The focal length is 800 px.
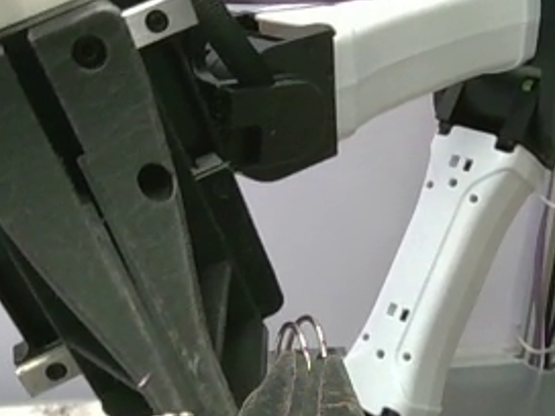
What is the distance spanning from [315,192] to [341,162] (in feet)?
0.130

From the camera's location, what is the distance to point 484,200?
1.624 ft

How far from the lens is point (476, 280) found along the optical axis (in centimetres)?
51.2

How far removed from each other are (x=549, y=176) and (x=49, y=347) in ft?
2.161

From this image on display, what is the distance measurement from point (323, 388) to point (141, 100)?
94 mm

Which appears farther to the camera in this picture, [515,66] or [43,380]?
[515,66]

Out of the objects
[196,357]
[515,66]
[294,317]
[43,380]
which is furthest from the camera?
[294,317]

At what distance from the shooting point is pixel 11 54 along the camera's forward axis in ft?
0.625

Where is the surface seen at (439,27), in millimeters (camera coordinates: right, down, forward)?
(83, -91, 408)

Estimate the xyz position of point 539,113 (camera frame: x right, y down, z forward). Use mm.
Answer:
(160, -58, 482)

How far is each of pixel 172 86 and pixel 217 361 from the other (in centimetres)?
8.5

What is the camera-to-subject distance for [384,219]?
803mm

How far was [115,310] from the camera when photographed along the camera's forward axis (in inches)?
7.09

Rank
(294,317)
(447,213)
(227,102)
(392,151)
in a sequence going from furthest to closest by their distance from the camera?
(294,317), (392,151), (447,213), (227,102)

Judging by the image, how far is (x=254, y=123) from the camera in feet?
1.014

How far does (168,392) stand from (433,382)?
14.06 inches

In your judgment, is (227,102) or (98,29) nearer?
(98,29)

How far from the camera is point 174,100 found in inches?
8.99

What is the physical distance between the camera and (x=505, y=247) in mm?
813

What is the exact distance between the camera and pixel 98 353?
0.676 ft

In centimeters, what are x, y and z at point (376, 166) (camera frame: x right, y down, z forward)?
(9.7, -4.0, 78.2)

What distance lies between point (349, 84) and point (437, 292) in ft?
0.621

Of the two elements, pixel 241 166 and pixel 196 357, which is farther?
pixel 241 166
